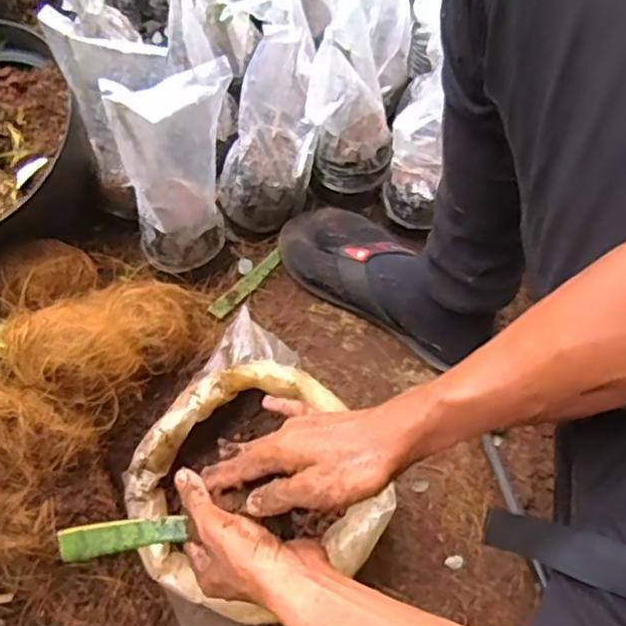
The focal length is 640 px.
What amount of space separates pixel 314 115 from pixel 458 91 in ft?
0.619

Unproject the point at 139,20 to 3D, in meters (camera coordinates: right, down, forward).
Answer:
(-0.217, -0.360, 0.820)

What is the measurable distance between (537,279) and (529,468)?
0.328 m

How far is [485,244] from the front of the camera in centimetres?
54.7

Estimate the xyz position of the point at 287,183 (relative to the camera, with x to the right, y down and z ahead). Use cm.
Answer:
(-2.8, -13.7, 69.6)

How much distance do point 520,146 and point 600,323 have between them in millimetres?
123

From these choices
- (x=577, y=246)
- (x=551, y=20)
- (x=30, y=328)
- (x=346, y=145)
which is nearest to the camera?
(x=551, y=20)

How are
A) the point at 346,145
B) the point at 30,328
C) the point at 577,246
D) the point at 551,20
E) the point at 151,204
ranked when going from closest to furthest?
the point at 551,20 < the point at 577,246 < the point at 30,328 < the point at 151,204 < the point at 346,145

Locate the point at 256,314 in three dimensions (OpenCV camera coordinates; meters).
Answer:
(-0.065, 0.002, 0.728)

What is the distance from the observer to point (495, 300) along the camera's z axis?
0.596m

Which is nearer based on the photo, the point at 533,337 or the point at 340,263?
the point at 533,337

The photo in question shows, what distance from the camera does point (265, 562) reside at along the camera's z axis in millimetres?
407

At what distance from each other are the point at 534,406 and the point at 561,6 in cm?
21.4

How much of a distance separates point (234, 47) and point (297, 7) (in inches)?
5.79

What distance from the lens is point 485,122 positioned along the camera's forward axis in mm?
448

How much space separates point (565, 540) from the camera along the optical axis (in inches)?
16.29

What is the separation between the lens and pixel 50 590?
618 mm

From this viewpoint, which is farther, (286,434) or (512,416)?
(286,434)

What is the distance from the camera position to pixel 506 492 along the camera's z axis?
0.618m

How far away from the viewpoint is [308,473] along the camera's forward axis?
40.7 centimetres

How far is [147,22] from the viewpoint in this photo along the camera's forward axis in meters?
0.818

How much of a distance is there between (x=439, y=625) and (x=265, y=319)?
1.422 feet

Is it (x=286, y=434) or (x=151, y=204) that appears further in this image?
(x=151, y=204)
